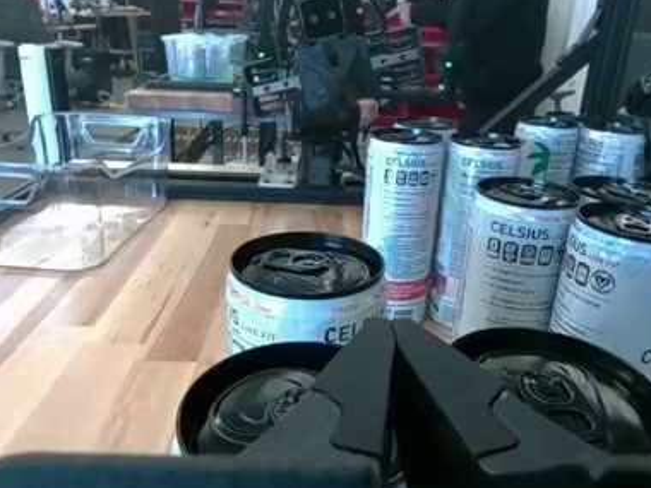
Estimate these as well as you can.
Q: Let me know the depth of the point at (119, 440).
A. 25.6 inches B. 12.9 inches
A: B
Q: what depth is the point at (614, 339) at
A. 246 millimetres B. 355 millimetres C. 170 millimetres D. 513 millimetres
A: A
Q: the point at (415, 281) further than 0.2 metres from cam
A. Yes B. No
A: A
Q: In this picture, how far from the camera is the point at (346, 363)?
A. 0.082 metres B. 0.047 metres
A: A
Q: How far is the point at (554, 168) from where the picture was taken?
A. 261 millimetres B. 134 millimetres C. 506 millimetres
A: C
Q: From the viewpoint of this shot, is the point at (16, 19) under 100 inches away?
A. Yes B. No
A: B
